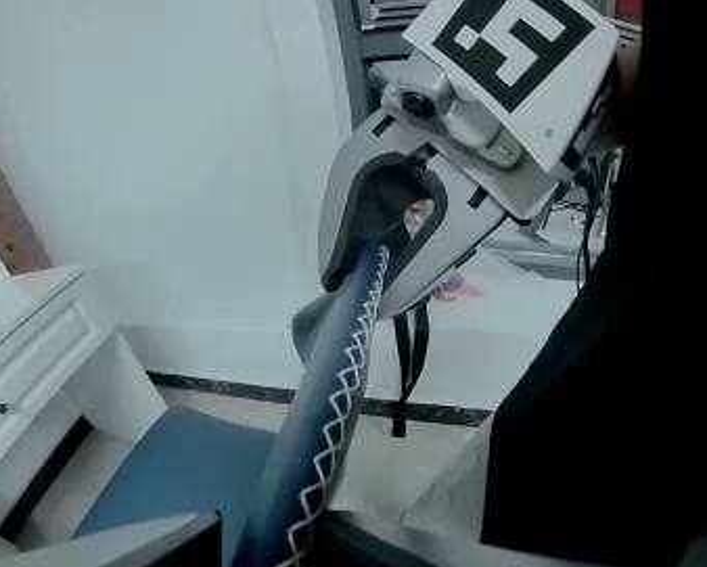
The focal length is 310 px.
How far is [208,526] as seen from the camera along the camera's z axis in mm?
71

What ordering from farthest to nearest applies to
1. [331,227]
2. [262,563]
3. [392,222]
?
[392,222] > [331,227] > [262,563]

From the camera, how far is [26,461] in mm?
616

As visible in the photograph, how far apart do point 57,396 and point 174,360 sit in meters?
0.526

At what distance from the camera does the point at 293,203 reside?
2.362 ft

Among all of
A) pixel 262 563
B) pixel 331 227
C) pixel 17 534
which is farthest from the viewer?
pixel 17 534

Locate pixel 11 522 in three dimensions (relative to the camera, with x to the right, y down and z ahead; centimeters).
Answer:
(-119.4, 81.7, 46.9)

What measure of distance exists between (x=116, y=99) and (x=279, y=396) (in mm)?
1057

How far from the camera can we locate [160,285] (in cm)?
88.8

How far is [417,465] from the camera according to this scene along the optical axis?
35.62 inches

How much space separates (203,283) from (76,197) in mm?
511

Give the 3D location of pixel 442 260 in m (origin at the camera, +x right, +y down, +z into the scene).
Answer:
(0.048, -0.013, 0.180)

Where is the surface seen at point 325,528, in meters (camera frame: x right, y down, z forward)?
(-0.005, 0.078, 0.083)

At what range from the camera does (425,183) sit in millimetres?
187

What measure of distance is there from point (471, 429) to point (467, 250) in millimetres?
1033

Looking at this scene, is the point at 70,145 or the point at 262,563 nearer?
the point at 262,563

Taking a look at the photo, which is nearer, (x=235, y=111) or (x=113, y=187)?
(x=235, y=111)

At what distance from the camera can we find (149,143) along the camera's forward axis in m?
0.666

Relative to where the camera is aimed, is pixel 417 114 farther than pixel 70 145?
No

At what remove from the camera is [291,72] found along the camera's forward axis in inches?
22.81

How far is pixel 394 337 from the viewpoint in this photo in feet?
2.915

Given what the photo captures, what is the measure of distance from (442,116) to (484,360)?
33.61 inches

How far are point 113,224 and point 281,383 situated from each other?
770 mm
